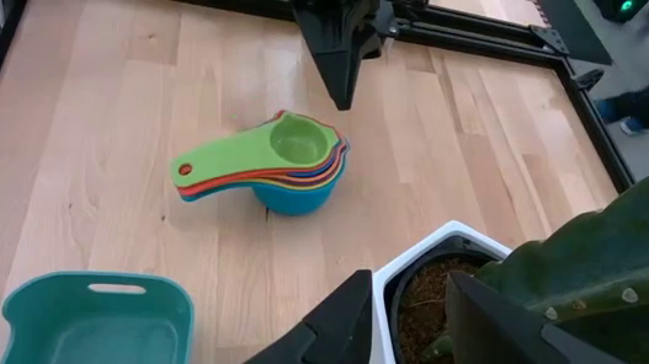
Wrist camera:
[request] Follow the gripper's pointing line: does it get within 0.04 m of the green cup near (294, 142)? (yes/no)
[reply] no
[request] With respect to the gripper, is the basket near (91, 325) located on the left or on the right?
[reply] Easy: left.
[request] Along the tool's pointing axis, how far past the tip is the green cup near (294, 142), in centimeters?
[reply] Around 25.1 cm forward.
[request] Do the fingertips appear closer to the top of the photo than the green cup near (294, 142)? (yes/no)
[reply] No.
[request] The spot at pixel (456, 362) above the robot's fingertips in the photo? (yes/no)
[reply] No.
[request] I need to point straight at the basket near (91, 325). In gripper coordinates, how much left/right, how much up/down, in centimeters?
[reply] Shift 21.3 cm left and 11.5 cm down.
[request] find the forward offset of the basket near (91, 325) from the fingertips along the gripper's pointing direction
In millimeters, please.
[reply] It's 142 mm.
